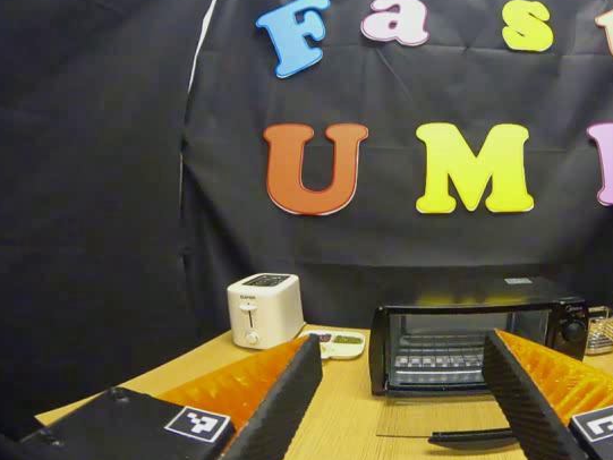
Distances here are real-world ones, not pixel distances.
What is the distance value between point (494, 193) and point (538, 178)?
0.14m

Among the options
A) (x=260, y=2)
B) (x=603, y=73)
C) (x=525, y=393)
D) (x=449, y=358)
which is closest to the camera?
(x=525, y=393)

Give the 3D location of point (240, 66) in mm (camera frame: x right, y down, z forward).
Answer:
(-242, -577, 1051)

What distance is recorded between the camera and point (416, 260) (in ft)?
3.02

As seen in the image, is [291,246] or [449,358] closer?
[449,358]

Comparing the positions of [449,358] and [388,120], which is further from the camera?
[388,120]

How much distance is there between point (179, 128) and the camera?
101.7cm

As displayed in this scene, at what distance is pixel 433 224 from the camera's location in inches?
35.76

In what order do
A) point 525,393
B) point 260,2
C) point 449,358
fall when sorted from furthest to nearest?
1. point 260,2
2. point 449,358
3. point 525,393

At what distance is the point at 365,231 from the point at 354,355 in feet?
1.33

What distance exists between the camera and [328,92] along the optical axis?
996mm

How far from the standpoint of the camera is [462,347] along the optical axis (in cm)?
58.8

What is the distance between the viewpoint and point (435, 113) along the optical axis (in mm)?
912

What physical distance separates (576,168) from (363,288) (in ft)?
2.32

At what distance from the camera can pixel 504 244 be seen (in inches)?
33.52

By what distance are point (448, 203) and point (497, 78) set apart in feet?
1.50

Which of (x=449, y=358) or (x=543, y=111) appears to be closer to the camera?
(x=449, y=358)

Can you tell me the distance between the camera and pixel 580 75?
751 mm

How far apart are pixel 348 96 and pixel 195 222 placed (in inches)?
24.60

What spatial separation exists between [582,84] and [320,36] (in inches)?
33.39

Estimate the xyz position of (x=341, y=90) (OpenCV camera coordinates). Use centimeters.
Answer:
(8.8, -46.2, 98.6)

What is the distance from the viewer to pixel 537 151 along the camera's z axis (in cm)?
82.4

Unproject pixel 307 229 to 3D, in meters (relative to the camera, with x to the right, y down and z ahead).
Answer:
(0.002, -0.001, 1.007)
